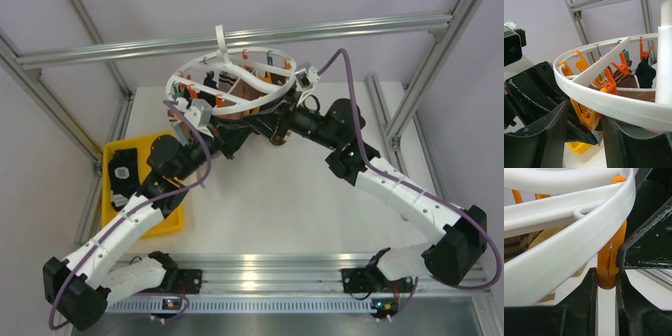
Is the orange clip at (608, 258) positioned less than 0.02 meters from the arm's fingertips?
no
